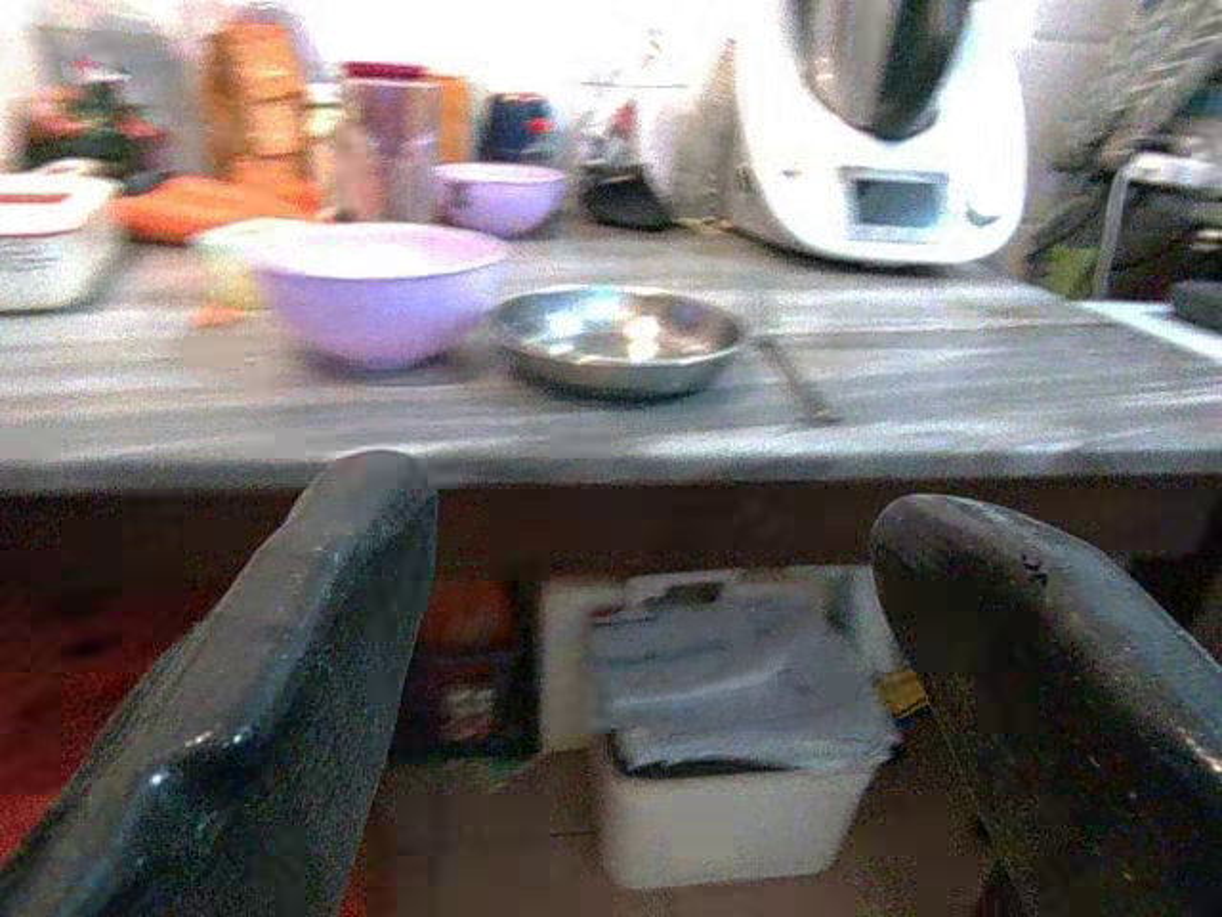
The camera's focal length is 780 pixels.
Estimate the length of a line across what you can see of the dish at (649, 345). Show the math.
True size ≈ 13.5 cm
Edges: (495, 333), (735, 353)
Apparent size = √((735 - 495)² + (353 - 333)²) = 241 px
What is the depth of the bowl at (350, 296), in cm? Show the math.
True size ≈ 12.9 cm
Edges: (262, 296), (499, 296)
Apparent size = 499 - 262 = 237 px
Distance from the camera = focal length · true size / apparent size = 780 · 12.9 / 237 = 42.5 cm
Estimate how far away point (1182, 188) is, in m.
0.83
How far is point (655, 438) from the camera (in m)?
0.39
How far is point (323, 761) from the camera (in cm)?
6.6
